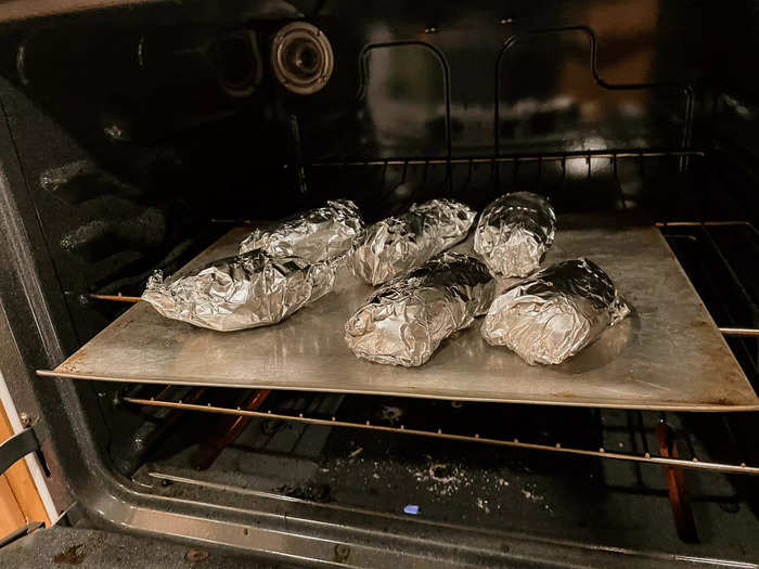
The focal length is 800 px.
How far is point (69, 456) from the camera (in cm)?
72.6
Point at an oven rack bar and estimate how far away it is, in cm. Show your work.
Position in the image: (523, 156)
Edge pixels: (314, 166), (705, 153)
Size in pixels = √((705 - 314)² + (166 - 153)²) = 391 px
True size ≈ 43.0 cm
Depth = focal length · true size / size in pixels = 800 · 43.0 / 391 = 88.0 cm
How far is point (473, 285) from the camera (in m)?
0.701
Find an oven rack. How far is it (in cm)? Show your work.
Position in the image: (441, 434)
Edge pixels: (120, 399), (758, 468)
Size in pixels = √((758 - 120)² + (468 - 399)²) = 642 px
True size ≈ 53.0 cm
Depth = focal length · true size / size in pixels = 800 · 53.0 / 642 = 66.0 cm
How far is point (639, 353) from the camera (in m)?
0.645
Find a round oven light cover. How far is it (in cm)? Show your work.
Position in the image: (301, 57)
Edge pixels: (293, 22), (310, 93)
Size in pixels = √((310 - 293)² + (93 - 22)²) = 73 px
True size ≈ 8.4 cm
Depth = focal length · true size / size in pixels = 800 · 8.4 / 73 = 92.1 cm
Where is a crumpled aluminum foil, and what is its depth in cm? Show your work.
Position in the image: (242, 291)
Edge pixels: (144, 299), (333, 280)
Size in pixels = √((333 - 144)² + (299 - 280)²) = 190 px
True size ≈ 17.1 cm
Depth = focal length · true size / size in pixels = 800 · 17.1 / 190 = 72.0 cm
